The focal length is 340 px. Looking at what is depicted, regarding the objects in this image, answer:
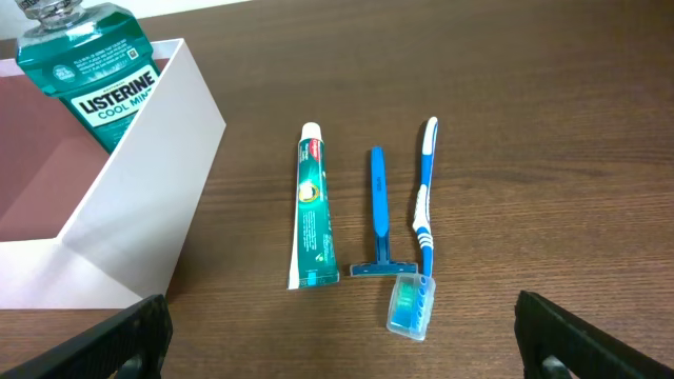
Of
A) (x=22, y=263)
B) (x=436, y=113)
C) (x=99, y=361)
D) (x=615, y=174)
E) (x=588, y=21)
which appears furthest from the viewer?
(x=588, y=21)

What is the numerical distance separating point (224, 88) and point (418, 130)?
22.9cm

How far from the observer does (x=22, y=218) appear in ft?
1.002

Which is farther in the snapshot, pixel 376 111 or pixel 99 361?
pixel 376 111

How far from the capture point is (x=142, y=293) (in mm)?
217

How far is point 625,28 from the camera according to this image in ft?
1.189

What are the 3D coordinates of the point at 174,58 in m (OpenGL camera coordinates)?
(-0.122, 0.099, -0.259)

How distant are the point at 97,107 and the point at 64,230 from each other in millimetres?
111

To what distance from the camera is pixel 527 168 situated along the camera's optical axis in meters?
0.264

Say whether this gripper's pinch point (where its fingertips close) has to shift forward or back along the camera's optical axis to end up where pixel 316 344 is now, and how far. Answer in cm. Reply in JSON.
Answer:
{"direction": "forward", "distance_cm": 10.9}

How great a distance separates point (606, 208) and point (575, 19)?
10.78 inches

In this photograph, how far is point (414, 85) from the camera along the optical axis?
0.349 m

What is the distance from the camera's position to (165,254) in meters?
0.240

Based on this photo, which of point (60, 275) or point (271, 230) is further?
point (271, 230)

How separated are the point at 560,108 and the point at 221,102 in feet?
1.101

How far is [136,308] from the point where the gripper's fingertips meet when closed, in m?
0.050

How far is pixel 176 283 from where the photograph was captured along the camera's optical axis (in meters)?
0.242

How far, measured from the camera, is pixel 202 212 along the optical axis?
28.1 centimetres

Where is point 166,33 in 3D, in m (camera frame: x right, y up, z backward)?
(-0.254, 0.236, -0.515)

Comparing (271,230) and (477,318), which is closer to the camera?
(477,318)

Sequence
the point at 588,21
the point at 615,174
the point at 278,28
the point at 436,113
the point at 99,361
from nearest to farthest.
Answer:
the point at 99,361
the point at 615,174
the point at 436,113
the point at 588,21
the point at 278,28

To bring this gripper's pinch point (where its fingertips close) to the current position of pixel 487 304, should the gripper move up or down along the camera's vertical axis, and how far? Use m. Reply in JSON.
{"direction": "down", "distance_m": 0.035}

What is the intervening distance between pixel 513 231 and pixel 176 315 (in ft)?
0.771

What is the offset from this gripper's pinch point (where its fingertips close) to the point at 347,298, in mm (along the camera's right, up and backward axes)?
(9, -36, -124)

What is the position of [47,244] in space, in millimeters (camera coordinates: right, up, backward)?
(-137, -27, -162)

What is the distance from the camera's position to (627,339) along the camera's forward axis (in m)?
0.183

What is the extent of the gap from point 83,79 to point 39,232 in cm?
15.6
